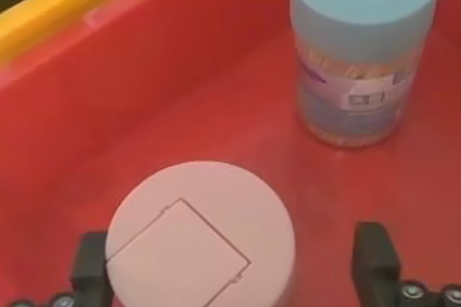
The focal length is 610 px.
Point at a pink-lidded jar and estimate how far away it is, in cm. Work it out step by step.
Pixel: (199, 264)
Edges: (108, 267), (293, 267)
Size in the image = 293 - 108 = 185 px
True size ≈ 4.8 cm
Distance from the camera = focal length × true size / size in the image = 610 × 4.8 / 185 = 15.8 cm
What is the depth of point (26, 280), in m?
0.242
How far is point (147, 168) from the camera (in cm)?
26.0
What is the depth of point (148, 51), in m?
0.243
